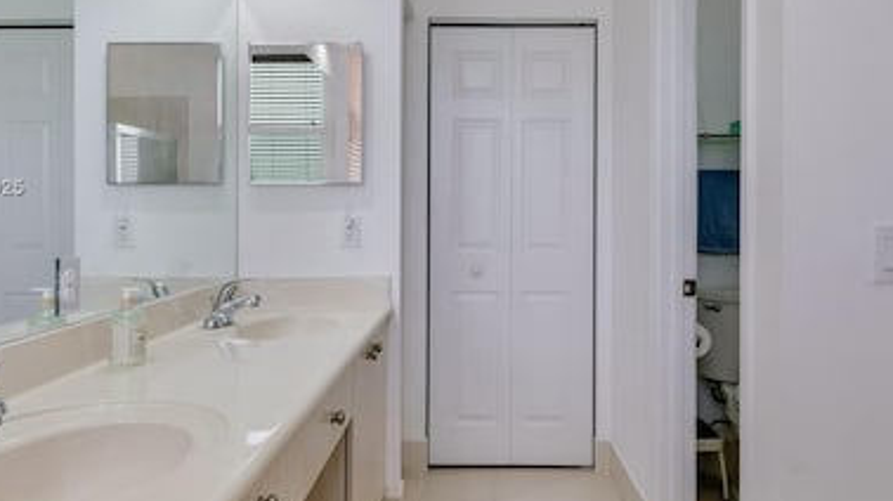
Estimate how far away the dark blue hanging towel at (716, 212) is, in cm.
271.7
